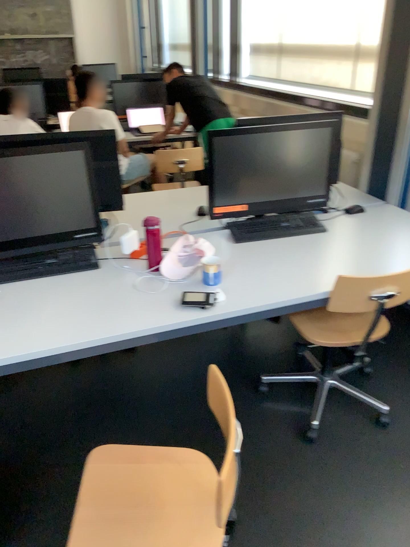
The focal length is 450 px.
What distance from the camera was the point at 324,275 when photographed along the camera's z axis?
5.71 feet

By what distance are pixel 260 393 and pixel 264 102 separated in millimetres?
2904

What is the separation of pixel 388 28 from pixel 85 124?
2268mm

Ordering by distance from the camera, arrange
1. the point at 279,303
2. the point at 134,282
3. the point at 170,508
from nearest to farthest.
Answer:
the point at 170,508, the point at 279,303, the point at 134,282

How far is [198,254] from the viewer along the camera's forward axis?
184cm

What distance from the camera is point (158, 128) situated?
13.0ft

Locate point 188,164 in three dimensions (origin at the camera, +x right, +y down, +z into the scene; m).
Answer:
(-0.13, -0.81, 3.59)

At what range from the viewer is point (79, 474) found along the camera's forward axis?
70.6 inches

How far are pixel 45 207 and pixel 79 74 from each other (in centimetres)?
229

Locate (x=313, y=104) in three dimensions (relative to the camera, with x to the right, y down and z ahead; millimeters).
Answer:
(864, -1281, 3572)

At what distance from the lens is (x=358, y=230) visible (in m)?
2.14

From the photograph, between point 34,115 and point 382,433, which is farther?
point 34,115

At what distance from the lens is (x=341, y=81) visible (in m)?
4.25

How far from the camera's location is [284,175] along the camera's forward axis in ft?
6.74

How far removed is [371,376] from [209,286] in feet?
3.85

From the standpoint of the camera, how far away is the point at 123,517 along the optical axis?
120 centimetres

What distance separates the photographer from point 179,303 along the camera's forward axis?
1.58 meters

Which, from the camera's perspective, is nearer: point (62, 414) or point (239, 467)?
point (239, 467)

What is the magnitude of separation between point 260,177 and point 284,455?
1188mm

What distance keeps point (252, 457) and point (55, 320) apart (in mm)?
981

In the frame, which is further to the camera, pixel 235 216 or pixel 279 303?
pixel 235 216

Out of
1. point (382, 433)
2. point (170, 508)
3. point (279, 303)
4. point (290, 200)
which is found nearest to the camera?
point (170, 508)

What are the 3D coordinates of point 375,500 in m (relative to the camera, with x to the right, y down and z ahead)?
(0.64, 0.87, 1.69)
